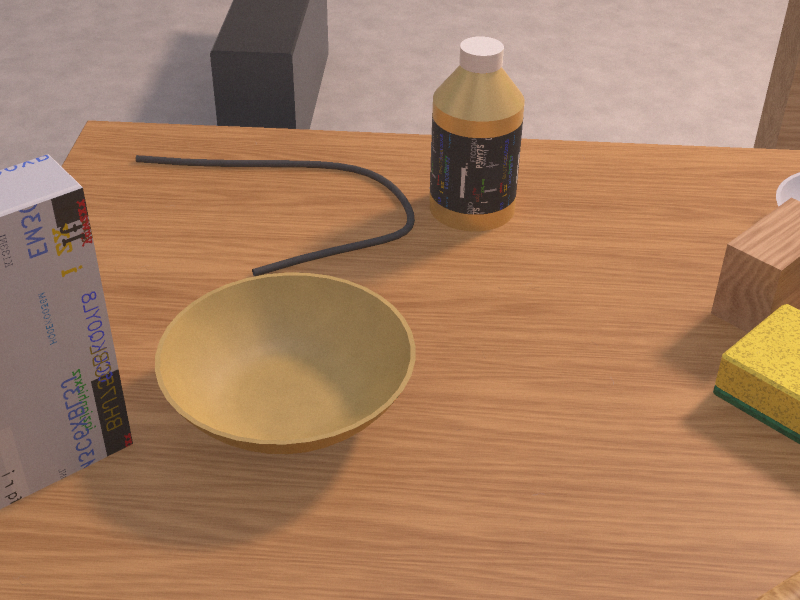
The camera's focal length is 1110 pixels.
> how far is the block at (761, 269) from the bottle at (476, 140) in real life
8.3 inches
> distance from the bowl at (285, 361) to pixel (455, 358)?
4.2 inches
> How far does pixel (191, 242) lie from the point of view of this shot?
31.7 inches
